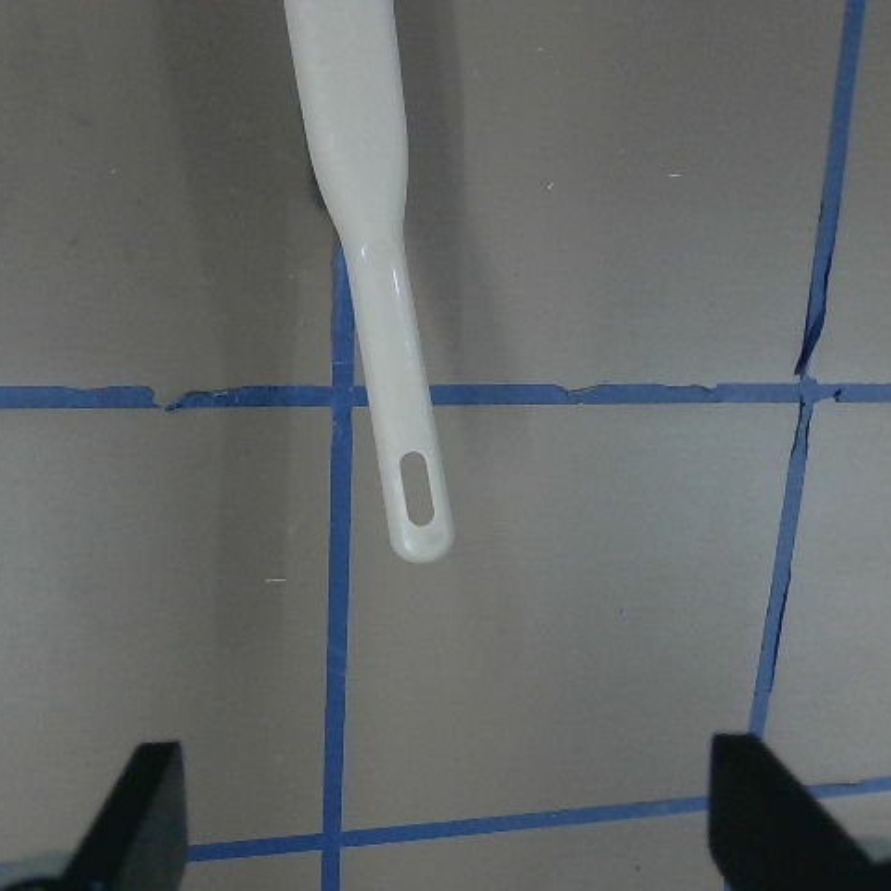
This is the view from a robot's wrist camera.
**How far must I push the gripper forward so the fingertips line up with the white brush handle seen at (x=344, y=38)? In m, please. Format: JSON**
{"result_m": 0.16}

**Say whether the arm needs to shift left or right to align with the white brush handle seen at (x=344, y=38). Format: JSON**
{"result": "left"}

